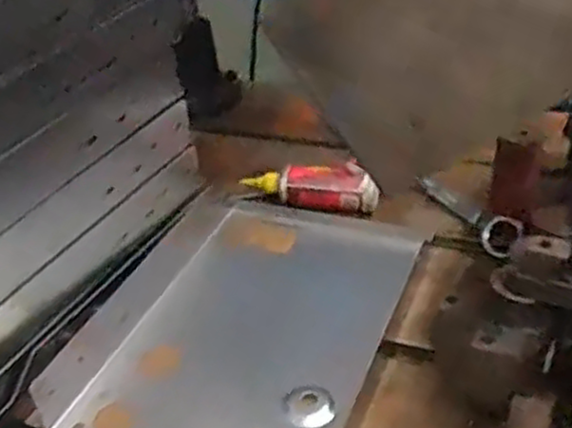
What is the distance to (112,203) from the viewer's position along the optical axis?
573 mm

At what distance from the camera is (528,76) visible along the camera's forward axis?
15.5cm

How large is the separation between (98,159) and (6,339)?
145 mm

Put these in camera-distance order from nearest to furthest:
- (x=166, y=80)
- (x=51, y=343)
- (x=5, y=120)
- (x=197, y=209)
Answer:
(x=5, y=120) < (x=51, y=343) < (x=166, y=80) < (x=197, y=209)

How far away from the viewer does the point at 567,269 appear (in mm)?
468

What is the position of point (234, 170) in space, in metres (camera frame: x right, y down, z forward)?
(-0.053, -0.044, 0.762)

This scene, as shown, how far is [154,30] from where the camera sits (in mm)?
576

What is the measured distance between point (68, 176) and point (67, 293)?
0.285 feet

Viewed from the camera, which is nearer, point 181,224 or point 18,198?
point 18,198

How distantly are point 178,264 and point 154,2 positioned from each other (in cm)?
21.5

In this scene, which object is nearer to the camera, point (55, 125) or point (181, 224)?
point (55, 125)

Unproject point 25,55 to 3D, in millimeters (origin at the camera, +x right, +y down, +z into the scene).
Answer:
(-168, -102, 483)

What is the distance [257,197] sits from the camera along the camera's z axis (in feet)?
2.410

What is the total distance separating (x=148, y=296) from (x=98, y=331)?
62mm

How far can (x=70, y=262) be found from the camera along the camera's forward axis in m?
0.545

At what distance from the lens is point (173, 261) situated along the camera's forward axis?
2.083ft

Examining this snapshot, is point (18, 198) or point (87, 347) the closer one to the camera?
point (18, 198)

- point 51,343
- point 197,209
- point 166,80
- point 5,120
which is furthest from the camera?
point 197,209

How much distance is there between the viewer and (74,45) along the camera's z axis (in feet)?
1.698

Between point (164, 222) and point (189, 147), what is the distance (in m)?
0.068

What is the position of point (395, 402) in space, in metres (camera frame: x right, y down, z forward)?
(0.077, 0.132, 0.516)

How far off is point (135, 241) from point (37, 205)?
117 mm

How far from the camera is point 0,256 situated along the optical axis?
0.483 m
